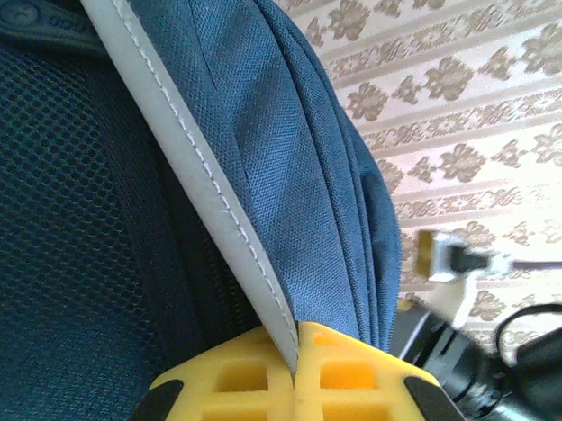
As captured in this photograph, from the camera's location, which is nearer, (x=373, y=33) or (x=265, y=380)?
(x=265, y=380)

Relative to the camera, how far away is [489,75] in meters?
0.533

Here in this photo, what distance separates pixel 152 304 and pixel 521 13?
63.2cm

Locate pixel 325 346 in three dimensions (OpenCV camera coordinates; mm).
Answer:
(10, 29, 75)

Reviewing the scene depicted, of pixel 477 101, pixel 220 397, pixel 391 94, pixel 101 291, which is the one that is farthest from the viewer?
pixel 391 94

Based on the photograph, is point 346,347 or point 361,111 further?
point 361,111

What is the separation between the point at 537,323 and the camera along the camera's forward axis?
629 mm

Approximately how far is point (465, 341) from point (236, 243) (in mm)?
233

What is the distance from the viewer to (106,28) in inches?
2.67

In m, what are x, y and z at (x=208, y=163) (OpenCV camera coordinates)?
(-0.014, -0.009, 0.068)

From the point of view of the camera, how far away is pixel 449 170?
60.4 centimetres

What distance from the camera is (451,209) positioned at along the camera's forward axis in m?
0.624

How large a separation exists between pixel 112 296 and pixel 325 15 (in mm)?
642

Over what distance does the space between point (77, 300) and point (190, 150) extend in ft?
0.154

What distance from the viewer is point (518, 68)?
515 millimetres

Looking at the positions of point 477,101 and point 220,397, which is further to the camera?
point 477,101

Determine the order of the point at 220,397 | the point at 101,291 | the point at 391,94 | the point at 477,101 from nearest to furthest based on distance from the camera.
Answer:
1. the point at 220,397
2. the point at 101,291
3. the point at 477,101
4. the point at 391,94

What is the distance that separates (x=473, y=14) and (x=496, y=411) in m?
0.531

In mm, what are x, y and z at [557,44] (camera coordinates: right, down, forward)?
(392, -236, 488)

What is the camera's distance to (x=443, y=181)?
0.614 metres

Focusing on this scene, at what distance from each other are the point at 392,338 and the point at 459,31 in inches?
20.20

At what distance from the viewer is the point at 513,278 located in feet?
2.033

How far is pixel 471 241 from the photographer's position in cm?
62.9
